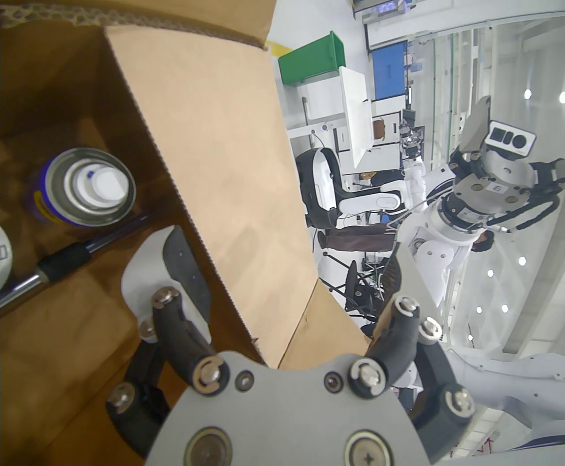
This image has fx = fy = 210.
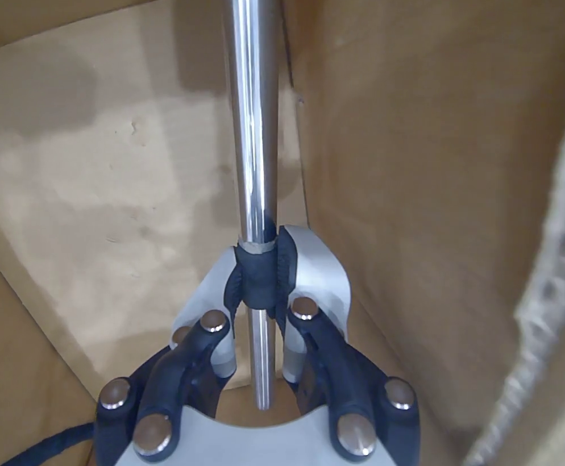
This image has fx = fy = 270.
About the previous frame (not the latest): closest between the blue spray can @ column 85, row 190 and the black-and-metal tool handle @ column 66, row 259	the blue spray can
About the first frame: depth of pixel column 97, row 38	8 centimetres
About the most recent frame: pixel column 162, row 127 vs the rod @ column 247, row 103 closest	the rod @ column 247, row 103
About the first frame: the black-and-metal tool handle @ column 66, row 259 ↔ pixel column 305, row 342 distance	22 centimetres
